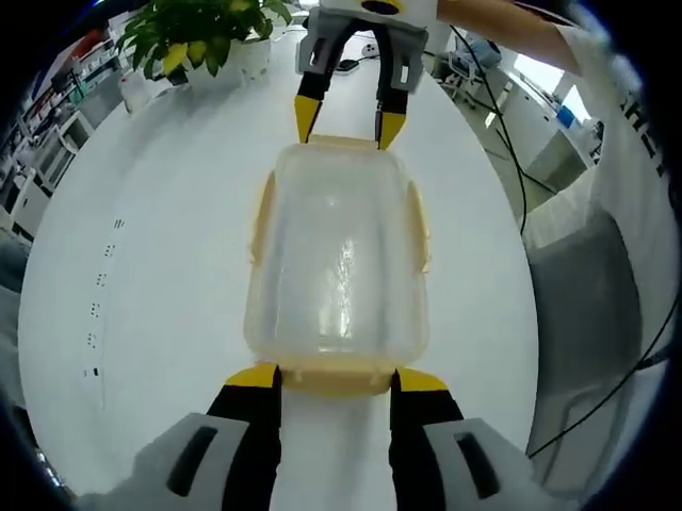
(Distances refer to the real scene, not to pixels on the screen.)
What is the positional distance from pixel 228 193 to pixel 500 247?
1.161ft

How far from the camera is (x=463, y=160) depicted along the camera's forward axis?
30.4 cm

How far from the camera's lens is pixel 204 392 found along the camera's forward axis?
0.156 m

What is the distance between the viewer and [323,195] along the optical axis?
156mm

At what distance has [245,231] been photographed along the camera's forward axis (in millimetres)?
219

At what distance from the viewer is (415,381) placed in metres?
0.088

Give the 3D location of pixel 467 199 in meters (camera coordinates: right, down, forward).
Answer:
(0.181, -0.089, 0.270)

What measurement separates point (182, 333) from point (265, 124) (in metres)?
0.312

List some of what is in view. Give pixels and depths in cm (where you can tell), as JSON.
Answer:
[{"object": "yellow latches", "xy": [419, 229]}, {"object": "white tabletop", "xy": [149, 266], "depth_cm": 19.2}, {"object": "clear food container", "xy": [339, 266]}]

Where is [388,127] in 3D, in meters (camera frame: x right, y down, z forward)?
(0.042, -0.114, 0.161)

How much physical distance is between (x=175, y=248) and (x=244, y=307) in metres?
0.112

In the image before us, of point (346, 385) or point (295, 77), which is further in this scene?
point (295, 77)

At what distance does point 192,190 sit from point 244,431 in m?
0.283

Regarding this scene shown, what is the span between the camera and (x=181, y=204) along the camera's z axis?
0.225m

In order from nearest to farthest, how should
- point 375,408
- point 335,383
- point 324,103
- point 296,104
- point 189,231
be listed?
point 335,383 < point 296,104 < point 375,408 < point 189,231 < point 324,103

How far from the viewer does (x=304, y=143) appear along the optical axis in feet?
0.553

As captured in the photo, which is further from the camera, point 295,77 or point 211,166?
point 295,77

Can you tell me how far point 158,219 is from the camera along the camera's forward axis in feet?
0.703
